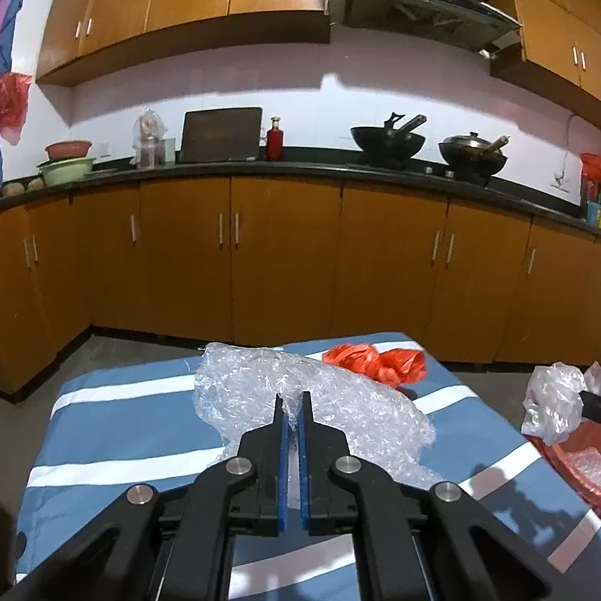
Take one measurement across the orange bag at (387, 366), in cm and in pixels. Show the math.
Actual size ≈ 12.8 cm
Endpoints: (322, 358), (425, 371)
Size in pixels = √((425 − 322)² + (371 − 358)²) = 104 px
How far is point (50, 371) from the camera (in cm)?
111.8
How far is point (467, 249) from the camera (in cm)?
102.0
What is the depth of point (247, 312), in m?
1.229
